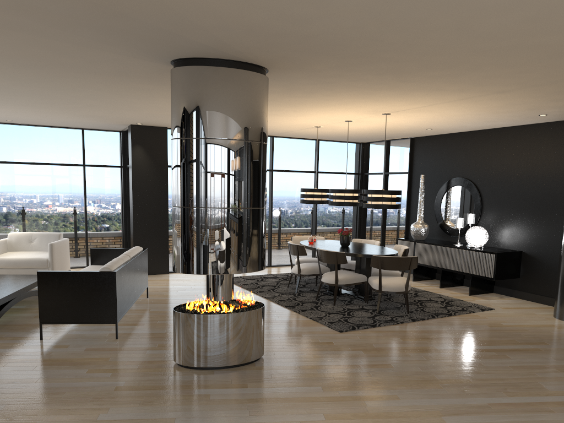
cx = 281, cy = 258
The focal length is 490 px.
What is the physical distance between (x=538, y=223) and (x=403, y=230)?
2983 millimetres

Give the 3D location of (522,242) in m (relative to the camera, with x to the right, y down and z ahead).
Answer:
(3.82, -0.25, 7.71)

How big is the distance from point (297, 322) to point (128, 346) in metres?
2.08

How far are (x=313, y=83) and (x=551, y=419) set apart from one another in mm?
3682

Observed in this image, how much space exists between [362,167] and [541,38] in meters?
7.69

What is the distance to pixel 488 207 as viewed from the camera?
8237 millimetres

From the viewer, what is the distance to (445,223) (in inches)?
356

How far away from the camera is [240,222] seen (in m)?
4.35

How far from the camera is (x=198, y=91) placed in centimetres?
410

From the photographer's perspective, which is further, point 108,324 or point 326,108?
point 326,108

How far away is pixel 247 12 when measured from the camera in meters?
2.99

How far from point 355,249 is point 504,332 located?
242cm

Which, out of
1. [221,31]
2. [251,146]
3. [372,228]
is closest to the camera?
[221,31]

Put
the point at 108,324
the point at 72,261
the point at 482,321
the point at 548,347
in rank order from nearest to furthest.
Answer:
1. the point at 548,347
2. the point at 108,324
3. the point at 482,321
4. the point at 72,261

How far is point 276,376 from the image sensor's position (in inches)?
172

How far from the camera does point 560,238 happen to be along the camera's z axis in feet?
23.5

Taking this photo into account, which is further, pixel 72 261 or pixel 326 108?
pixel 72 261

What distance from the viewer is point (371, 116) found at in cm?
709

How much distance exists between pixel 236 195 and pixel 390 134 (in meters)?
5.91

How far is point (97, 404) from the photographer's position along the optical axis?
3722 millimetres

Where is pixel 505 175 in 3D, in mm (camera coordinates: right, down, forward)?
(3642, -1339, 7929)

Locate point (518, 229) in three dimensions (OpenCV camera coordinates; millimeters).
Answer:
(3775, -450, 7777)

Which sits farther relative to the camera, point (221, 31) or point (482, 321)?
point (482, 321)
